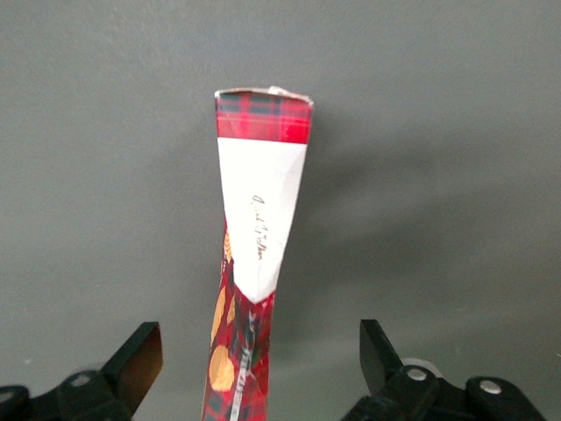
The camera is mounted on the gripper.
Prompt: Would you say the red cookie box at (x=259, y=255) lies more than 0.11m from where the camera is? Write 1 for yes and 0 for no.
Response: 1

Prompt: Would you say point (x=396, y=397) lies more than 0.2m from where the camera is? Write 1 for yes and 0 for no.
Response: 0

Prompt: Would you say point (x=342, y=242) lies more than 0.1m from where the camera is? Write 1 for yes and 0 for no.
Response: 1

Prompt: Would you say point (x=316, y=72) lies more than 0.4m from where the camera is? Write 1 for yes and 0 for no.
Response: 0

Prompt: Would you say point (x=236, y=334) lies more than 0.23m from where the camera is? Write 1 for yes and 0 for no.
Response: 0

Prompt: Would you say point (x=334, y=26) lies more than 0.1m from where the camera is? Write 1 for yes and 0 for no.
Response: 1

